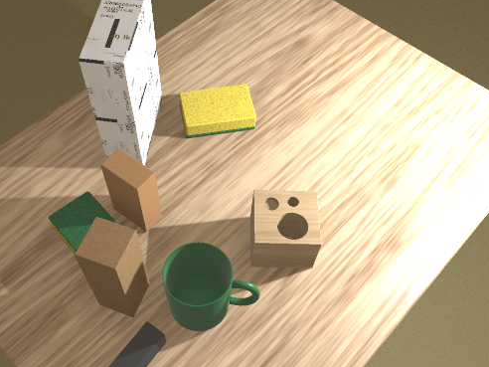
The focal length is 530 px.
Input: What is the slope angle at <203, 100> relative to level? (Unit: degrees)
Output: 0°
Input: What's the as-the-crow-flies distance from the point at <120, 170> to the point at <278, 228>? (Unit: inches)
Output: 8.6 inches
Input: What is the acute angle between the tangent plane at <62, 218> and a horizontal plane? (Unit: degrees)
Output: 0°
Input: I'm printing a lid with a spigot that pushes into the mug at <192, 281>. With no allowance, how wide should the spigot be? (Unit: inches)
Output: 3.1 inches
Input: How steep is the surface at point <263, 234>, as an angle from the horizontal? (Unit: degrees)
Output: 0°
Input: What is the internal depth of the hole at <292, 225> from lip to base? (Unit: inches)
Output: 2.5 inches
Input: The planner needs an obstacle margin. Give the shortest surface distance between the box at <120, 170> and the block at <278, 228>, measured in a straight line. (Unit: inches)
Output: 5.0 inches
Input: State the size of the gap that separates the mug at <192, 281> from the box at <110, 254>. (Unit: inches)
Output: 1.2 inches
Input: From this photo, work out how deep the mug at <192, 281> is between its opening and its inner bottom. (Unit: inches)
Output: 3.5 inches
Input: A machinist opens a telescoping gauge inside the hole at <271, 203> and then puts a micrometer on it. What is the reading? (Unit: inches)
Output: 0.8 inches
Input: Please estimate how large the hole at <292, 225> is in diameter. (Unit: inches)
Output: 1.6 inches
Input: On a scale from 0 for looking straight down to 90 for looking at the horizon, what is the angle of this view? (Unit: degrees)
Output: 34°
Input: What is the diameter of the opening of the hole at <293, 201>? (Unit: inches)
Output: 0.6 inches
